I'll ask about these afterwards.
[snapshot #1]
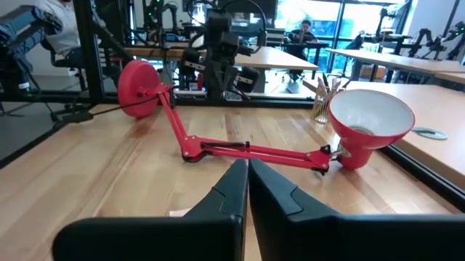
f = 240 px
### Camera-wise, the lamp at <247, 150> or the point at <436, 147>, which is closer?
the lamp at <247, 150>

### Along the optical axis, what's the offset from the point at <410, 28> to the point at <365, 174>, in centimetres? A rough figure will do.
approximately -293 centimeters

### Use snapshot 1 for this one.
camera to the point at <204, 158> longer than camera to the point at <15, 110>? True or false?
false

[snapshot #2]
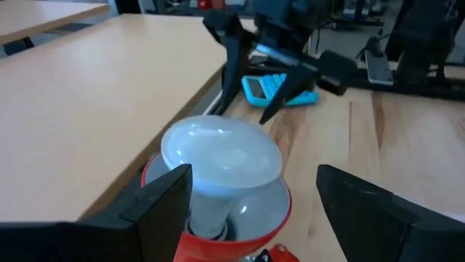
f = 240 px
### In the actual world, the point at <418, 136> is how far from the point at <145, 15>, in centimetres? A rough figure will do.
approximately 120 centimeters

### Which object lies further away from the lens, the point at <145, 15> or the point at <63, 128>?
the point at <145, 15>

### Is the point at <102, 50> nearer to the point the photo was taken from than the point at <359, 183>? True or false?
false

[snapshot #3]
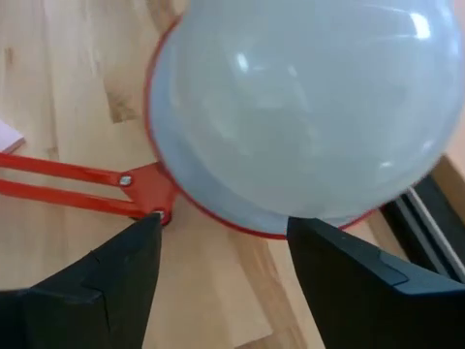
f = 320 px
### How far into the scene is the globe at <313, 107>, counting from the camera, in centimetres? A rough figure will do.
approximately 10 centimeters

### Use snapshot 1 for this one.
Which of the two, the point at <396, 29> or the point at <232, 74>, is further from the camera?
the point at <396, 29>

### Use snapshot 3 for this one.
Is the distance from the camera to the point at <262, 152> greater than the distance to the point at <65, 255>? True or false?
false

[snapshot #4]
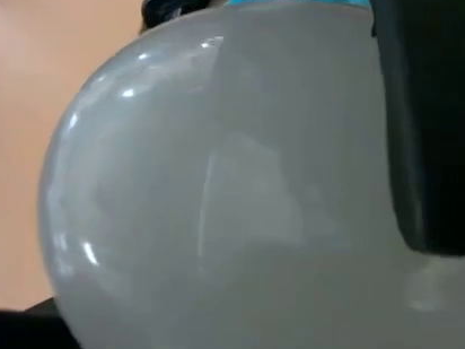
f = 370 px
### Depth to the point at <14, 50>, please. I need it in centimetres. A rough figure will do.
approximately 65 centimeters

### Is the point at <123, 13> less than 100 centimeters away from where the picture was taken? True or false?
true

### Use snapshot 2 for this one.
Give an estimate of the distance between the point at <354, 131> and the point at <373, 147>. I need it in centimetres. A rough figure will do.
approximately 5 centimeters

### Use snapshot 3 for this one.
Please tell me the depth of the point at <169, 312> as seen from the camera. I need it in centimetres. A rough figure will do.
approximately 21 centimeters

